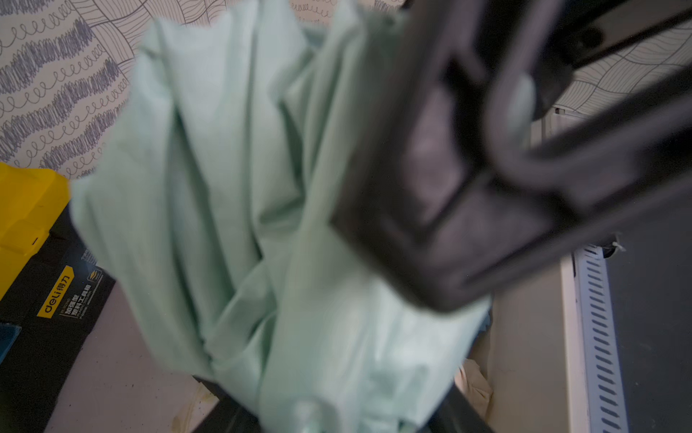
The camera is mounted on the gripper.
- From where this photo was taken, how far away is the surface at column 78, row 122 in m? Tell me briefly.
- Estimated at 0.413 m.
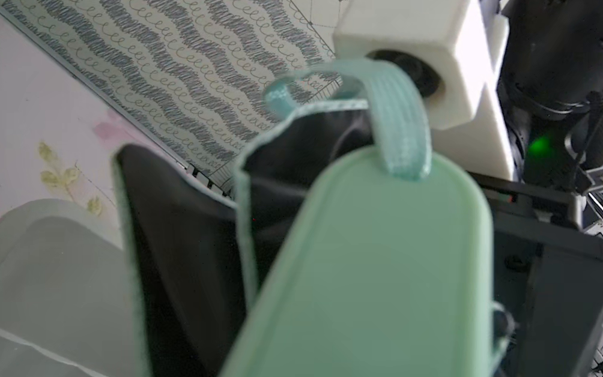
- From where this photo was taken, how far away is the surface at column 576, row 211 in m? Tell me briefly.
- Estimated at 0.130 m.
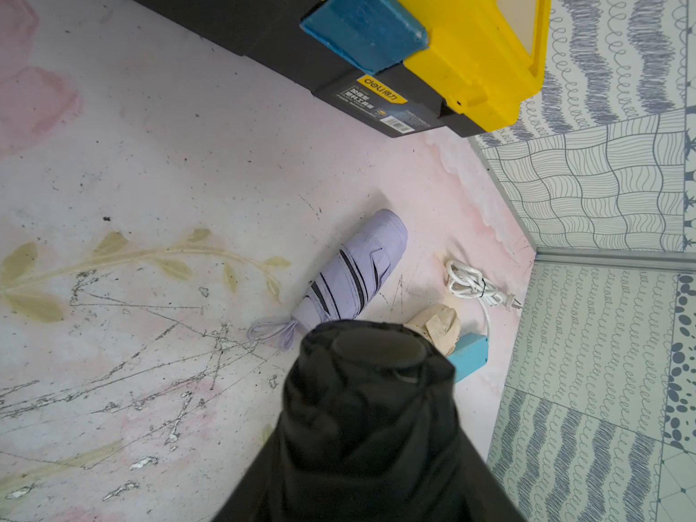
- From where this photo was taken, how far away is the surface at column 478, row 229 in m? Tell me briefly.
- Estimated at 0.558 m.
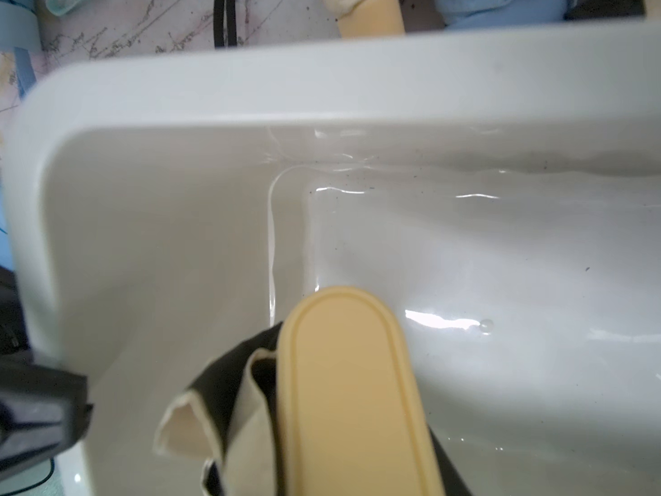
- From where this photo was taken, how far away is the surface at column 545, row 246 in m? Tell me briefly.
- Estimated at 0.170 m.
